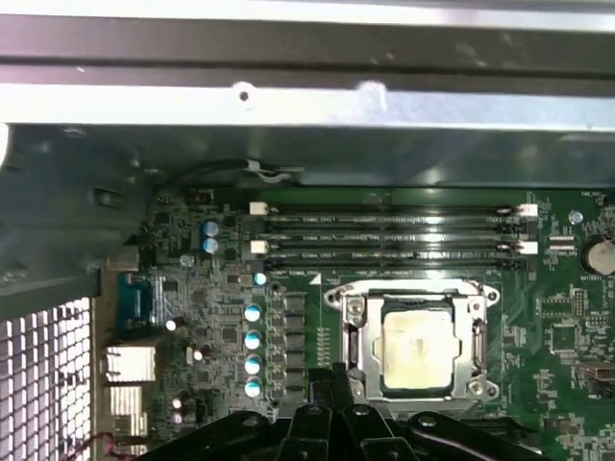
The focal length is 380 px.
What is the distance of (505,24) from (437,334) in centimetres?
17.6

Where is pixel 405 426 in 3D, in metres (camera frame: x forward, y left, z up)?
(0.109, -0.029, -0.055)

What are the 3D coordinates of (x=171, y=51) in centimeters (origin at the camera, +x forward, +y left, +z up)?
(6.7, 2.4, 3.2)

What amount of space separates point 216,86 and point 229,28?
0.011 metres

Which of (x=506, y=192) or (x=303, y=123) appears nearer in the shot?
(x=303, y=123)

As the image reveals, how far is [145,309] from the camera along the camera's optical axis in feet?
0.685

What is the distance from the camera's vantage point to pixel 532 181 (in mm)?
203

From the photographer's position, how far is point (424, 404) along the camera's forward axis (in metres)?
0.212

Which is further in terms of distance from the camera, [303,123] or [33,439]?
[33,439]

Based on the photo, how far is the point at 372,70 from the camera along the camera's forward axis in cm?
6.9

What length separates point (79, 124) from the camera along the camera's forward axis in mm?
68

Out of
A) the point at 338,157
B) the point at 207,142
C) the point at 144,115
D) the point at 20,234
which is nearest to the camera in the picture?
the point at 144,115

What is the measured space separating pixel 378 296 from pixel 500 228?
3.21 inches

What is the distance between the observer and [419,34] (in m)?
0.068

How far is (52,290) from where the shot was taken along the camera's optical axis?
0.479 ft

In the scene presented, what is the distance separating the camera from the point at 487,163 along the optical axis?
162 millimetres

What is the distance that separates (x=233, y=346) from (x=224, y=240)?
60 millimetres

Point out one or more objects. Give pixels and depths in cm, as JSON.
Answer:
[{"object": "cpu cover", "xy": [353, 338], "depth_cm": 21.4}]
